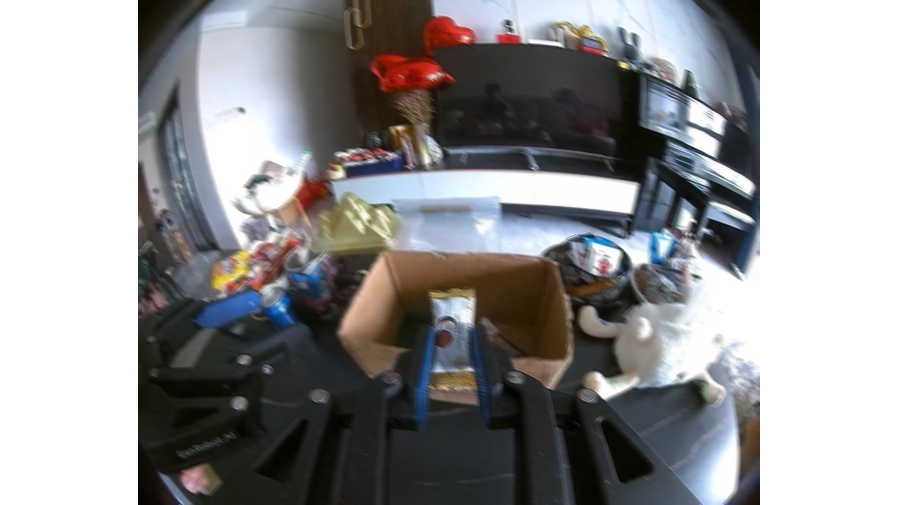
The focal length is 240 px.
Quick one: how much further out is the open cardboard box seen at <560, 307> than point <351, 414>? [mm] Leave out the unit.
180
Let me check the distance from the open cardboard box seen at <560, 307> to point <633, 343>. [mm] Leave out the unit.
164
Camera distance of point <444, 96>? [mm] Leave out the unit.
1204
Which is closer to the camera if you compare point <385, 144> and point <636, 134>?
point <636, 134>
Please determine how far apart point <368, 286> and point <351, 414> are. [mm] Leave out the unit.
240
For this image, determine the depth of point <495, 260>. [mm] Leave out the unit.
303
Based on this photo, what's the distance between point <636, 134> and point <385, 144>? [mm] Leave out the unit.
1681
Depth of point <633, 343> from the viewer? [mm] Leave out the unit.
263
